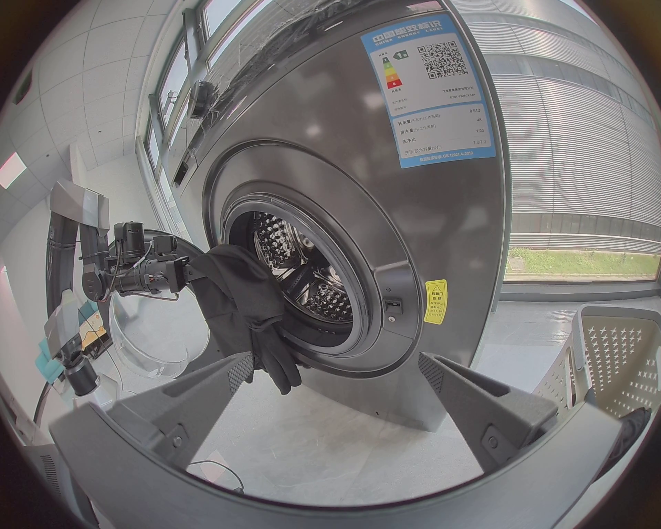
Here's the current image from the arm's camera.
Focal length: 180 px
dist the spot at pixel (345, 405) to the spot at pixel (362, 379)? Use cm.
28.9

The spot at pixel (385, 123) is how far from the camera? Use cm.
10.2

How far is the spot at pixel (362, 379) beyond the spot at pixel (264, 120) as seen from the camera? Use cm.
16.2

